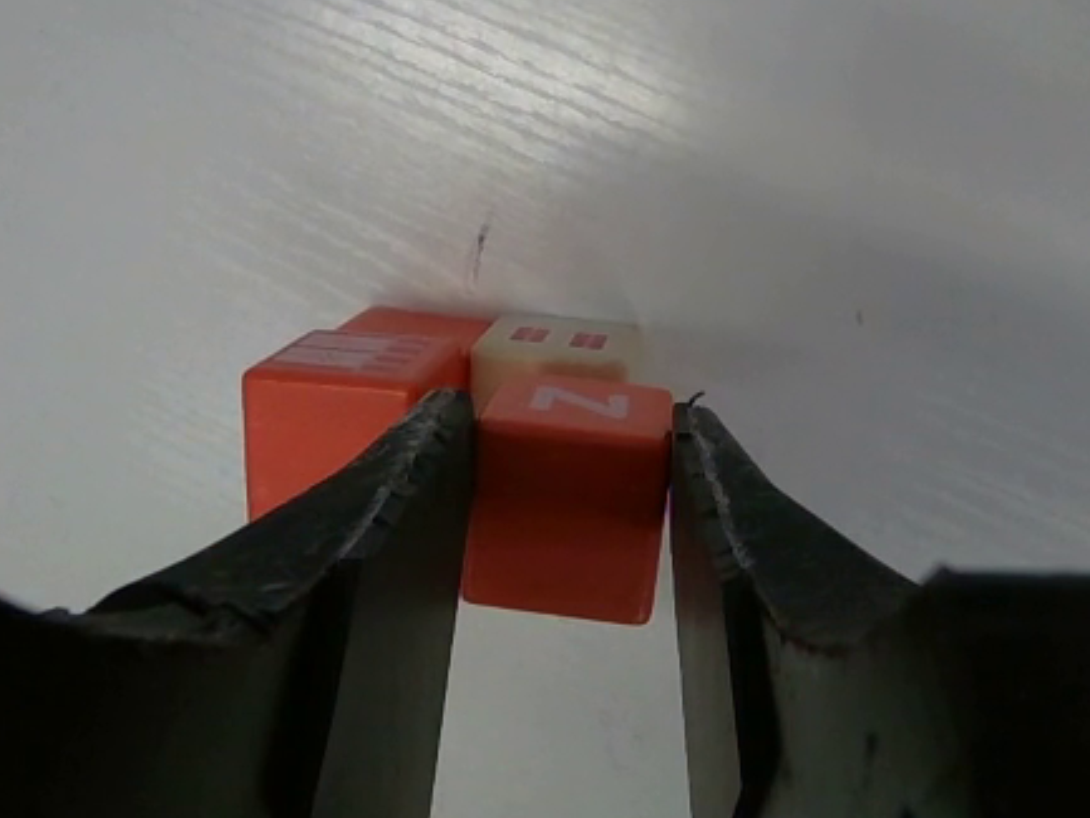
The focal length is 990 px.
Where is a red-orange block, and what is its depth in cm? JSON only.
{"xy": [572, 451], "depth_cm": 14.5}
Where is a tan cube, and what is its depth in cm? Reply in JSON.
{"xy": [527, 346], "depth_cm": 18.9}
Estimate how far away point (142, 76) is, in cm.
21.0
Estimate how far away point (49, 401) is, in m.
0.230
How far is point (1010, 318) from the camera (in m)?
0.203
